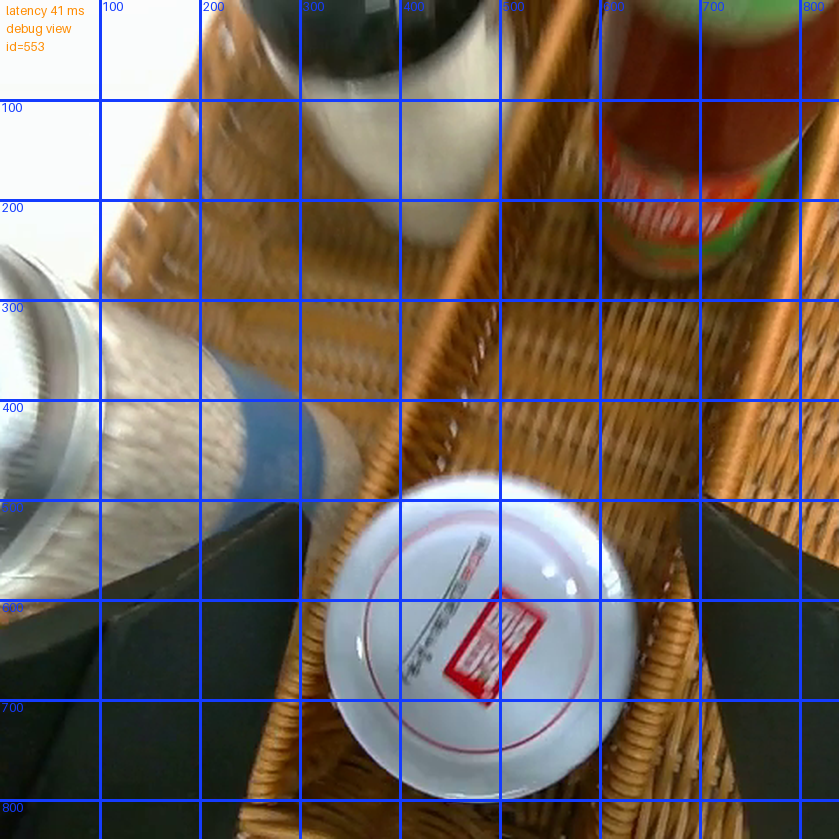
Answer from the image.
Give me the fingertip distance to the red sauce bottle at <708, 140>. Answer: 94 mm
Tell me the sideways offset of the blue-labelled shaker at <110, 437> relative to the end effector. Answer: Left by 59 mm
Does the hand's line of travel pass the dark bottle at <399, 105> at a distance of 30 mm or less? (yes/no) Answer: No
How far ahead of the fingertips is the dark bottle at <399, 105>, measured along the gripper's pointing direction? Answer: 89 mm
